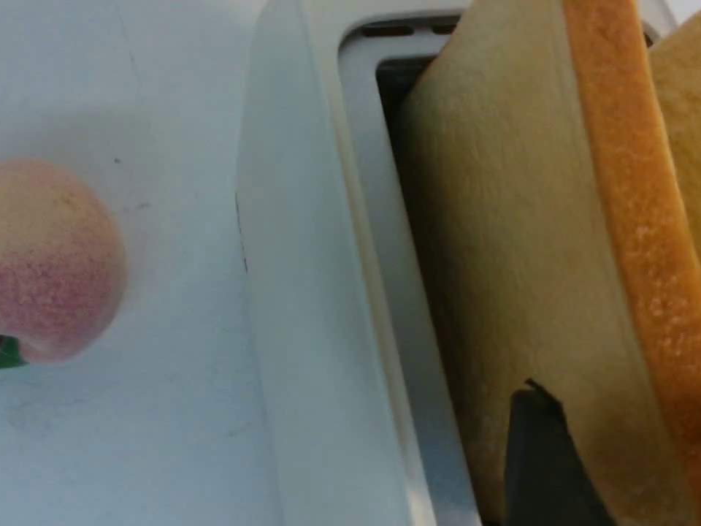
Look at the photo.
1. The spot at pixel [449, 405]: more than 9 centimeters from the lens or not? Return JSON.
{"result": true}
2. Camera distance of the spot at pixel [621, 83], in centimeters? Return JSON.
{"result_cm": 9.7}
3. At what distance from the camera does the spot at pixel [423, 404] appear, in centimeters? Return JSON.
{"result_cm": 13.8}
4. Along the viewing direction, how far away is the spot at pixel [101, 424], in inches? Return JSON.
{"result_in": 11.0}
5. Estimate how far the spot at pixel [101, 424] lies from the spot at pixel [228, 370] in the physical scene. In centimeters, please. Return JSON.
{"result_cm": 5.4}
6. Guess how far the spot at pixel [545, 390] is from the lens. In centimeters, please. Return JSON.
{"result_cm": 11.1}
